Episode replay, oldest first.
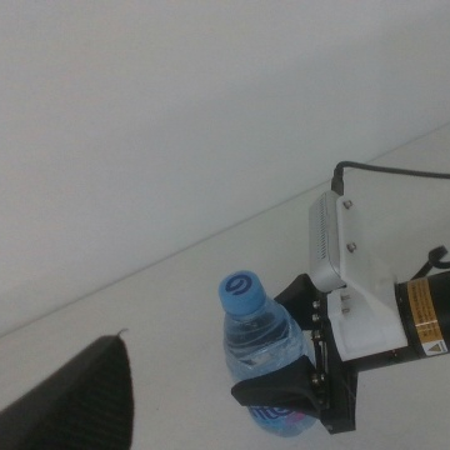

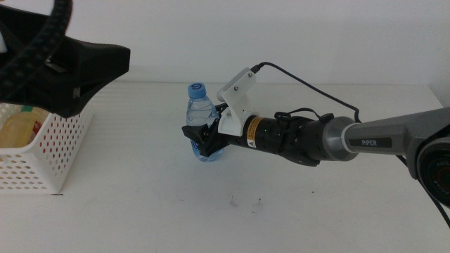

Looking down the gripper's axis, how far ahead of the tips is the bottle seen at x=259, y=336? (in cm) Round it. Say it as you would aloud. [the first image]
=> Twenty-four centimetres.
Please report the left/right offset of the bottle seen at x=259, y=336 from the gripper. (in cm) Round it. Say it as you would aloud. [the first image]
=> Two centimetres to the left.
